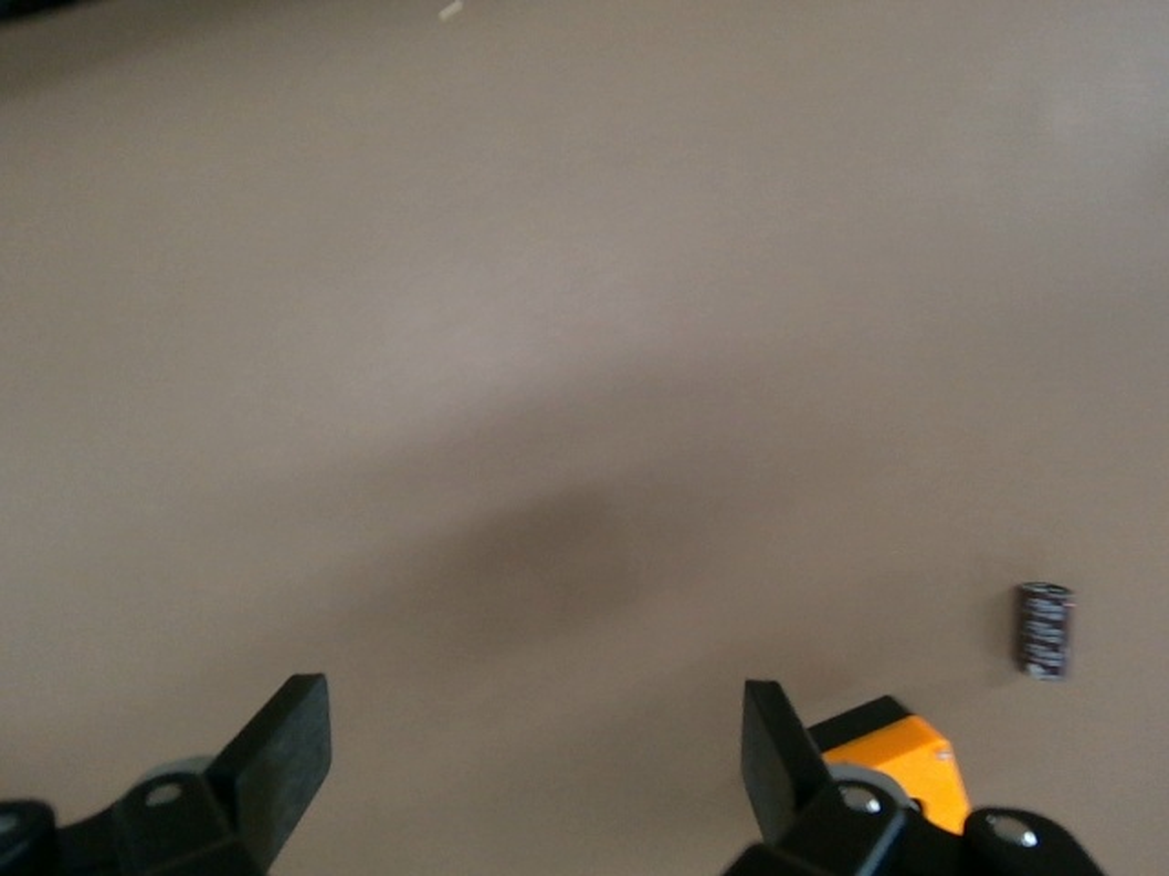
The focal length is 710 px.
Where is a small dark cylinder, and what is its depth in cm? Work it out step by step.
Position in the image: (1043, 632)
Endpoints: (1042, 583), (1042, 679)
Apparent size = 679 − 583 = 96 px
True size ≈ 6.7 cm
Distance from the camera = focal length × true size / apparent size = 710 × 6.7 / 96 = 49.6 cm
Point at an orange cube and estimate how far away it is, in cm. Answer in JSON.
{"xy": [894, 747], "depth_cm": 44.8}
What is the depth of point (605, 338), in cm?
44.9
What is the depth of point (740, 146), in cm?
44.5
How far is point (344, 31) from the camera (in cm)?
41.4
